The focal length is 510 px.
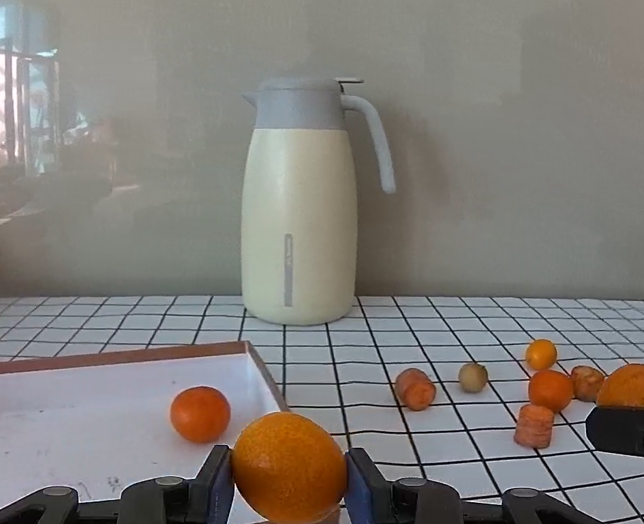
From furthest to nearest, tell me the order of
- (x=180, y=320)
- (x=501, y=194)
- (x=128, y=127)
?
(x=501, y=194) > (x=128, y=127) > (x=180, y=320)

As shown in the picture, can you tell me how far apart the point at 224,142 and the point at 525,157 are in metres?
0.410

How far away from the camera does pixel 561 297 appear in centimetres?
72.2

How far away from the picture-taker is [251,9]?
23.98 inches

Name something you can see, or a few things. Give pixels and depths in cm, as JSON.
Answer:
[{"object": "white floor", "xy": [31, 412], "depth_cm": 35.3}, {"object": "small tangerine", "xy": [199, 413], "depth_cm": 32.6}, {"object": "black-gridded white tablecloth", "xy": [461, 330], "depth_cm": 56.6}]

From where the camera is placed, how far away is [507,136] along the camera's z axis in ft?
2.179

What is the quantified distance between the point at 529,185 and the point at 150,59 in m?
0.541

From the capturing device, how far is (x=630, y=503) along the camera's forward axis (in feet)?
0.893

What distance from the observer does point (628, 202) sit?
0.694 meters

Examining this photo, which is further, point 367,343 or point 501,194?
point 501,194

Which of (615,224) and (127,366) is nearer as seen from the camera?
(127,366)

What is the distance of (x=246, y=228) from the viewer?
563mm

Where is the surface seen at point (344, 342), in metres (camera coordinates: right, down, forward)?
(0.023, 0.083, 0.524)

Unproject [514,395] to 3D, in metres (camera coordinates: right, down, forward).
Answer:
(0.173, 0.113, 0.422)

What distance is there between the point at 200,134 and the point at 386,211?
0.265 m

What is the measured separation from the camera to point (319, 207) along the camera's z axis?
1.762 ft

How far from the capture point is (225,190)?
0.662m

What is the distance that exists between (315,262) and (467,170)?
272mm
